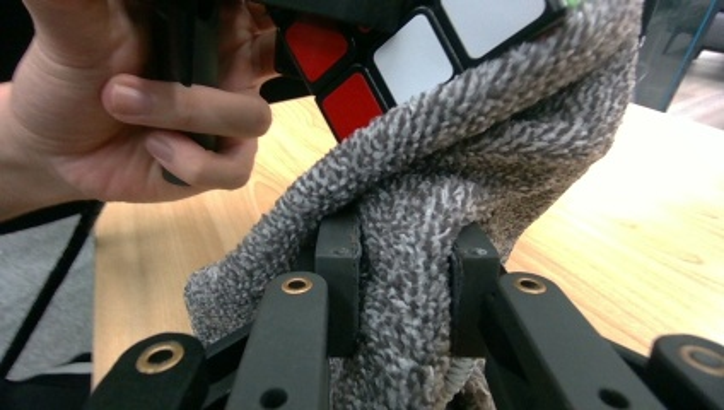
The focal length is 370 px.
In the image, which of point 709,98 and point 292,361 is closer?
point 292,361

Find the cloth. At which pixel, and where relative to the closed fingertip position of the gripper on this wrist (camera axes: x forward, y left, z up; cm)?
(444,197), offset (-3.0, -1.0, 1.0)

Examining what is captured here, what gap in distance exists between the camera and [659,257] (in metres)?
0.247

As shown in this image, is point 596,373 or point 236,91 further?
point 236,91

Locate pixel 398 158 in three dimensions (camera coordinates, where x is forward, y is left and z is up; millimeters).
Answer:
(82, -8, 11)

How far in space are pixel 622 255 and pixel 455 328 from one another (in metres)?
0.232

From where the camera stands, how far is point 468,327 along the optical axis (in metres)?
0.077

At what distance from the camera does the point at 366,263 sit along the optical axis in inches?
3.28

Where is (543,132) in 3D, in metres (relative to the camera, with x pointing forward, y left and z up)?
(0.089, -0.044, 0.018)

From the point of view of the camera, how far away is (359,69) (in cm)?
8.9

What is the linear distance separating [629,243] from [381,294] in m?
0.258

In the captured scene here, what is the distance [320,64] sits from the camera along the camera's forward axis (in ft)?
0.295

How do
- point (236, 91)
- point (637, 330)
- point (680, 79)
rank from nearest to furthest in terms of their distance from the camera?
1. point (236, 91)
2. point (637, 330)
3. point (680, 79)

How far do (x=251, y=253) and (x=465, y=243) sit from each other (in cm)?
5.2

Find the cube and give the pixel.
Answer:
(402,43)

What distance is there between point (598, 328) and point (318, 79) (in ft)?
0.675

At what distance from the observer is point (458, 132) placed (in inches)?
3.50

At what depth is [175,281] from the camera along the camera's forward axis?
0.776 ft

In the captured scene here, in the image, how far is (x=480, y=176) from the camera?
85mm
